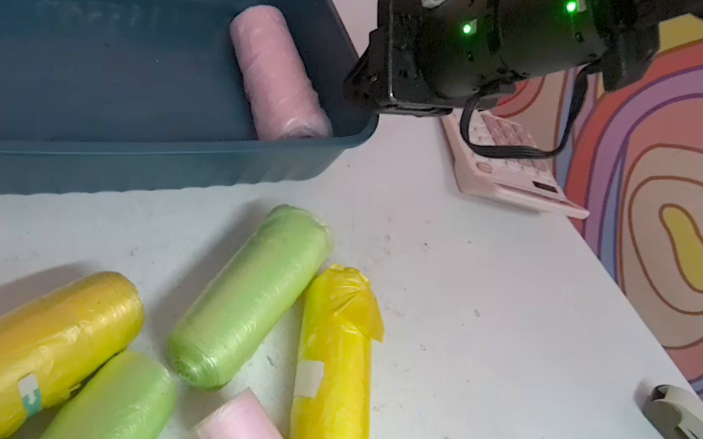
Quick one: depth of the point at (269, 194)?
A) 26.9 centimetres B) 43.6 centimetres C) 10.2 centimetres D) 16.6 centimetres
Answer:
B)
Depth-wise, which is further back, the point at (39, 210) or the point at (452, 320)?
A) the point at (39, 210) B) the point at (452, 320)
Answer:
B)
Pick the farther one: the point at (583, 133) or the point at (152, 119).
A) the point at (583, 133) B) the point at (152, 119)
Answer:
A)
